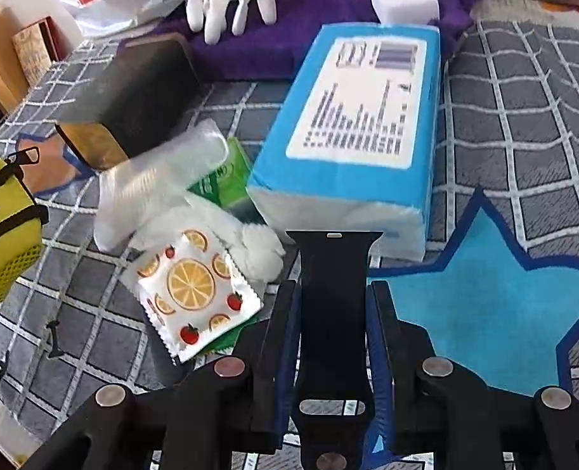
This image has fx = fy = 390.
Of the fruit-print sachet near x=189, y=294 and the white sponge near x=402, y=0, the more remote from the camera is the white sponge.
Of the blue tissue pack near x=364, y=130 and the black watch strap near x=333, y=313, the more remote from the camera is the blue tissue pack.
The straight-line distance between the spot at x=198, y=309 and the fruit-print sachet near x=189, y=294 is 0.9 centimetres.
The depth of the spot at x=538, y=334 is 16.1 centimetres.
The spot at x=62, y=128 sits 28.8 centimetres from the camera.
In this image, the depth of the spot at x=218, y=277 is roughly 21.3 centimetres.
